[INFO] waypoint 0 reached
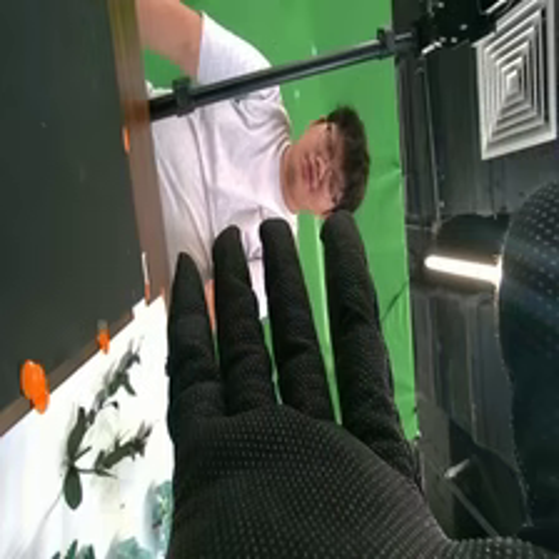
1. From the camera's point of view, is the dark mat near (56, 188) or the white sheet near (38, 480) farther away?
The dark mat.
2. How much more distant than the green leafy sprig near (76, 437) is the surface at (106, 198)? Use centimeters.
About 9 centimeters.
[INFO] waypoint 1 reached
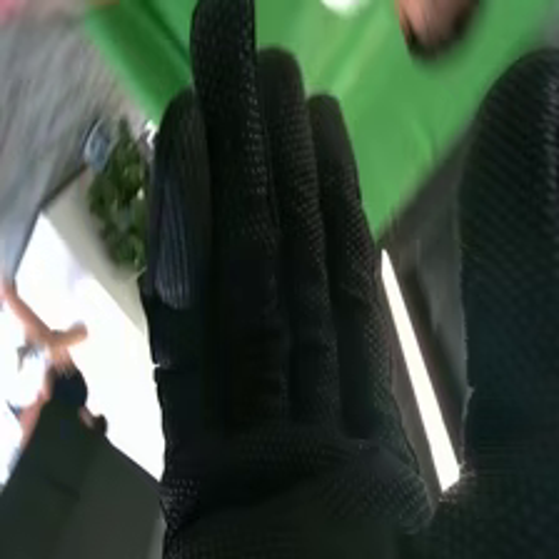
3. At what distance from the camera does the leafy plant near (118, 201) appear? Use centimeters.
About 243 centimeters.
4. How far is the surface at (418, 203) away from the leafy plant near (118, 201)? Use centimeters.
About 253 centimeters.
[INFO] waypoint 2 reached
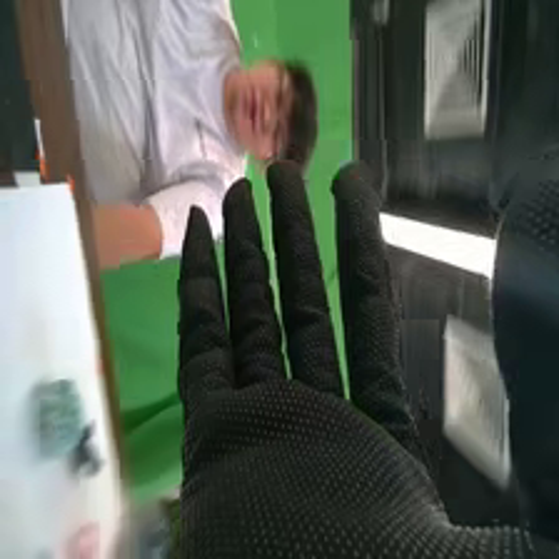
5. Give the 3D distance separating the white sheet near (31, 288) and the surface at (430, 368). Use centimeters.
About 221 centimeters.
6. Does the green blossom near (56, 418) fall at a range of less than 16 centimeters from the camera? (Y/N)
N.
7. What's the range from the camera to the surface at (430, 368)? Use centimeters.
About 201 centimeters.
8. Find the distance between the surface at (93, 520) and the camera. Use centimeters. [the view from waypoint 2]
About 35 centimeters.
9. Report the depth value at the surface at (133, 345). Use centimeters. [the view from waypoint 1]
About 246 centimeters.
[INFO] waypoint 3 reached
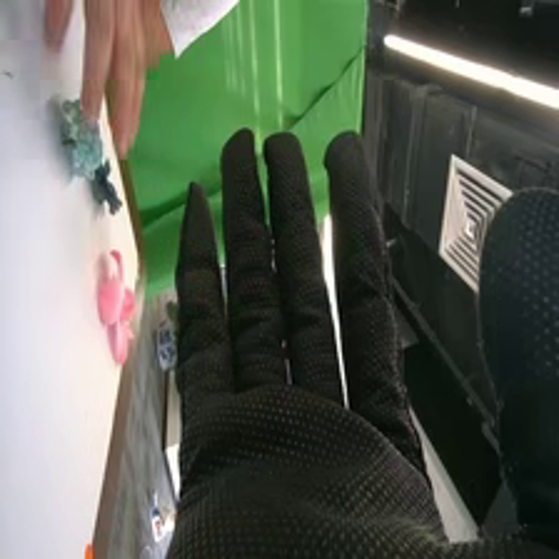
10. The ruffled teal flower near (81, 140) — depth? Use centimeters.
About 27 centimeters.
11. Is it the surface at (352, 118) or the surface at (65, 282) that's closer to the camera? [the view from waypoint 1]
The surface at (352, 118).
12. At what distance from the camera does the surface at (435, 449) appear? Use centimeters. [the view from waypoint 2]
About 211 centimeters.
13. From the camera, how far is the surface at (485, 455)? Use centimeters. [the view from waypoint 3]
About 201 centimeters.
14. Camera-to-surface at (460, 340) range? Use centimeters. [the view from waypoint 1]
About 175 centimeters.
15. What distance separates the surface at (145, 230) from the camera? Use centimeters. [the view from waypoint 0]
About 39 centimeters.
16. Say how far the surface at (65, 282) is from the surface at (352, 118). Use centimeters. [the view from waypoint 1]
About 238 centimeters.
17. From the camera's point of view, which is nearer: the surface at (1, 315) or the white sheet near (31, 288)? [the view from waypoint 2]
The surface at (1, 315).
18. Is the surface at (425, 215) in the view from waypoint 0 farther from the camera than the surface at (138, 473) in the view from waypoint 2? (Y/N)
Y.
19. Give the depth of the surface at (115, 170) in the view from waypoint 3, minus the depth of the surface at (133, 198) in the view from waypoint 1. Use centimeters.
-202 centimeters.
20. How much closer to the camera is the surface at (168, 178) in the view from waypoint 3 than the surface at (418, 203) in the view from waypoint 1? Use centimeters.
97 centimeters.
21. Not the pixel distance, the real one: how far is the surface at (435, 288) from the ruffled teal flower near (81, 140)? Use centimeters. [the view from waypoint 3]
About 235 centimeters.
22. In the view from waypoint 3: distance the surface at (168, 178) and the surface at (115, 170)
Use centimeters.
About 96 centimeters.
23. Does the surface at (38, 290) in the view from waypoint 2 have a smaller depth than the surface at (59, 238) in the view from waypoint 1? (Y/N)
Y.
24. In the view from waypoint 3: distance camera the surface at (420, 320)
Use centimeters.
About 233 centimeters.
